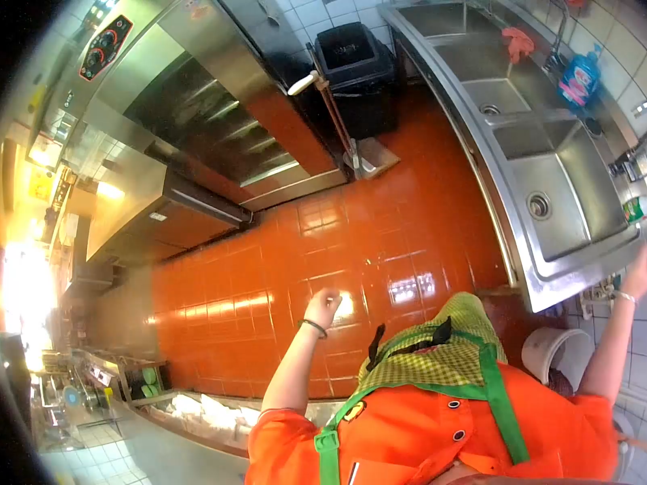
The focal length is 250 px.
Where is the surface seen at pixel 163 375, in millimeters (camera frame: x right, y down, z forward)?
(-1416, 1096, 1563)

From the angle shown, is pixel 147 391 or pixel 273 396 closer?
pixel 273 396

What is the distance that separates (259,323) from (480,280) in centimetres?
133.7

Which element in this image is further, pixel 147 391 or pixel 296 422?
pixel 147 391

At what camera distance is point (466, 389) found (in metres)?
0.19

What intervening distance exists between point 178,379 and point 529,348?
245.8 centimetres

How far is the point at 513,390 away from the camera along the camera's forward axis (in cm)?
15.5

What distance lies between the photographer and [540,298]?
39.3cm

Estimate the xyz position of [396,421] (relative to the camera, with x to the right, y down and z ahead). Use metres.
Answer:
(0.063, 0.169, 0.181)

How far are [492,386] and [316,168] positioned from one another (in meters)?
1.26

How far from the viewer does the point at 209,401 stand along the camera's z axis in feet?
4.25

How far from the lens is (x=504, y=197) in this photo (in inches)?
18.67

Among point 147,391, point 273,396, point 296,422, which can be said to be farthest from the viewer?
point 147,391

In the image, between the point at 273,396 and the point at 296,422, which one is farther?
the point at 273,396

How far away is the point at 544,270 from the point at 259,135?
3.626ft

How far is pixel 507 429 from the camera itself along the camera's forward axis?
0.408ft

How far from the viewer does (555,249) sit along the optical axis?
1.950ft

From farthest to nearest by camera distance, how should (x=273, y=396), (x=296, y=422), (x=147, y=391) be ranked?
(x=147, y=391)
(x=273, y=396)
(x=296, y=422)

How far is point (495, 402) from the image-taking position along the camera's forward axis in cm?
15.6

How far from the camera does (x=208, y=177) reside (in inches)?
44.76

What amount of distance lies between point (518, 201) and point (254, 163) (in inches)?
41.87

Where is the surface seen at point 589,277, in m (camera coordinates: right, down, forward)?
(0.682, 0.086, 0.352)

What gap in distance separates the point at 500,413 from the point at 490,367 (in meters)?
0.07
